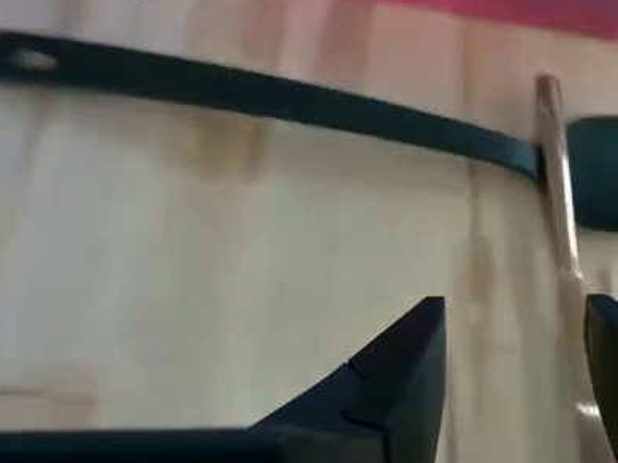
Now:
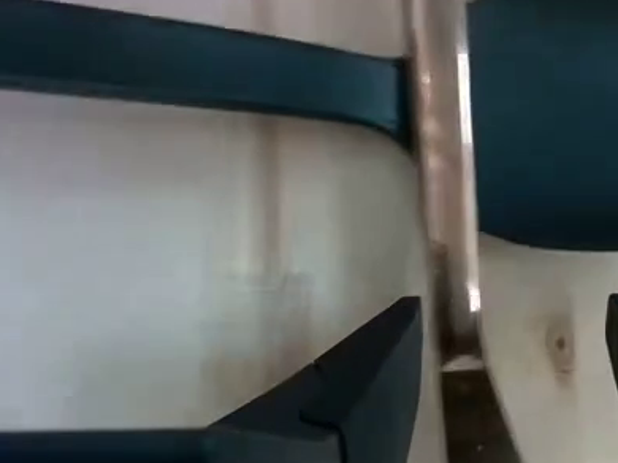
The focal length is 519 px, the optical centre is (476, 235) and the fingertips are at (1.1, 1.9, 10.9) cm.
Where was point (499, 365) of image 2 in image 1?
[580, 286]
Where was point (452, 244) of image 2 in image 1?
[563, 223]
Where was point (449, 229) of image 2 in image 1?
[561, 216]
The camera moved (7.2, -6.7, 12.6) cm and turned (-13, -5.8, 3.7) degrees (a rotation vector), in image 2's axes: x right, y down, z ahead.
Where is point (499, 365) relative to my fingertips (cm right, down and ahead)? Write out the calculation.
Match in image 1: (580, 286)
Lens distortion: small
With the camera's turn undone = (580, 286) rotated by (13, 5.8, -3.7) degrees = (636, 159)
Disparity in y = 159 - 365 = -206 px
Pixels from centre = 159 - 235 = -76 px
Depth = (focal length × move down - pixels from centre × move ahead) / disparity = (519 × (-6.7) - (-76) × 12.6) / (-206) = (-3477.3 - (-957.6)) / (-206) = -2519.7 / (-206) = 12.2 cm
Right of the camera = (x - centre x) × depth / focal length = (499 - 476) × 12.2 / 519 = 0.5 cm
Down from the camera = (y - centre y) × depth / focal length = (365 - 235) × 12.2 / 519 = 3.1 cm
From the fingertips = (right, down, depth) - fingertips = (0.5, 3.1, 12.2) - (1.1, 1.9, 10.9) = (-0.6, 1.2, 1.3) cm
Would closing now pinch that exact spot? maybe
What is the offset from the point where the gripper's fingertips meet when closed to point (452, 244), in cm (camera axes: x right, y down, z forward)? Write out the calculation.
Match in image 1: (563, 223)
Lens distortion: small
With the camera's turn undone = (563, 223) rotated by (13, 5.8, -3.7) degrees = (617, 93)
Disparity in x = 617 - 452 = 165 px
Pixels from centre = 617 - 476 = 141 px
Depth = (focal length × move right - pixels from centre × move ahead) / disparity = (519 × 7.2 - 141 × 12.6) / 165 = (3736.8 - 1776.6) / 165 = 1960.2 / 165 = 11.9 cm
Right of the camera = (x - centre x) × depth / focal length = (452 - 476) × 11.9 / 519 = -0.6 cm
Down from the camera = (y - centre y) × depth / focal length = (244 - 235) × 11.9 / 519 = 0.2 cm
From the fingertips = (right, down, depth) - fingertips = (-0.6, 0.2, 11.9) - (1.1, 1.9, 10.9) = (-1.7, -1.7, 1.0) cm
Would closing now pinch that exact spot? maybe
